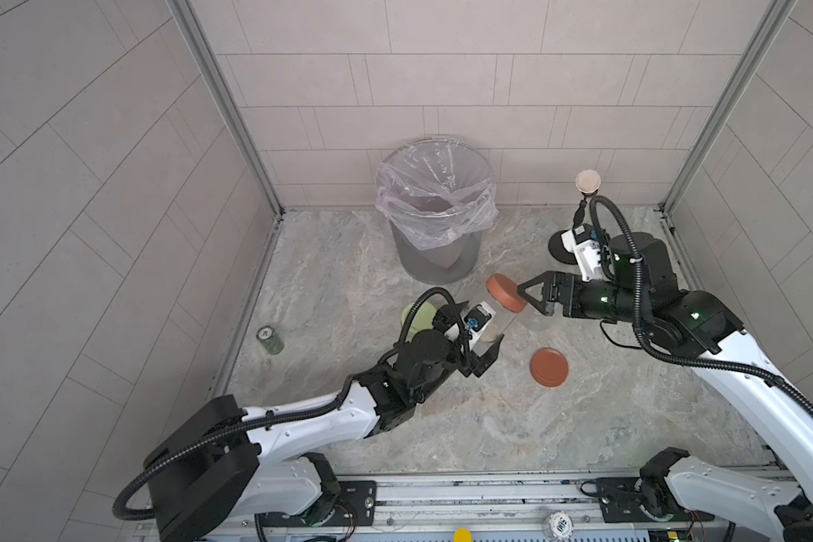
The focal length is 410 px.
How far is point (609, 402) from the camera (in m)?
0.866
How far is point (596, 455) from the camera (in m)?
0.801
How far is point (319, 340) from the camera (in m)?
0.950
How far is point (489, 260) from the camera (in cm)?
110.9
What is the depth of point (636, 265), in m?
0.508
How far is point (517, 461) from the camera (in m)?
0.793
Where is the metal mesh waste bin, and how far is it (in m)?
(414, 260), 1.073 m
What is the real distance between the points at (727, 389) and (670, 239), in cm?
79.6
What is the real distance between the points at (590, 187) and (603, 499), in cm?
58.8
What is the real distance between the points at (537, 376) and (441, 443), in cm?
24.1
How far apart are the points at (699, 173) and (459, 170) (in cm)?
67.1
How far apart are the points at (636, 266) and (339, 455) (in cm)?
65.6
